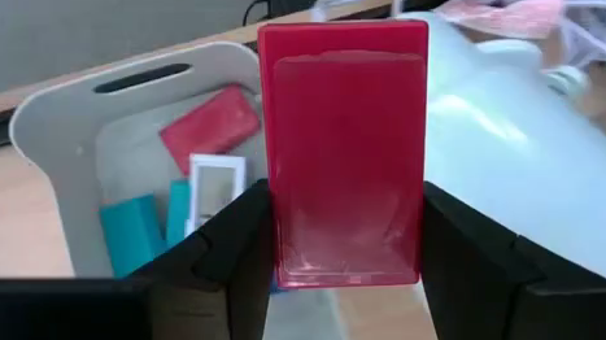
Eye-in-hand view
Q: Can you estimate how wide the red rectangular block actually is (mm)? Digits only.
A: 33
Q: Pick the nearer of the bin and the red rectangular block.
A: red rectangular block
Q: How long is the red rectangular block, as best you can tell (mm)? Digits only.
A: 58
Q: For the log: distance between the bin near (78, 147) and the red rectangular block near (345, 109) (mm)? Digits only.
A: 238
